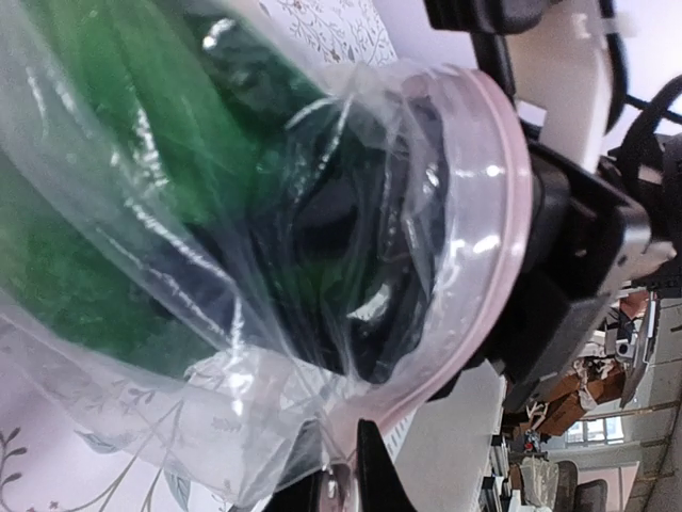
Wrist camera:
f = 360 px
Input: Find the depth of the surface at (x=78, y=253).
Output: 13.0 cm.
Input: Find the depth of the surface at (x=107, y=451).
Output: 12.4 cm.
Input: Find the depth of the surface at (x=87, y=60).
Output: 13.6 cm.
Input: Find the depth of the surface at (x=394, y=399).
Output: 9.7 cm.
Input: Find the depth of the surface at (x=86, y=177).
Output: 13.6 cm.
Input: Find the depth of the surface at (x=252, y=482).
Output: 16.7 cm.
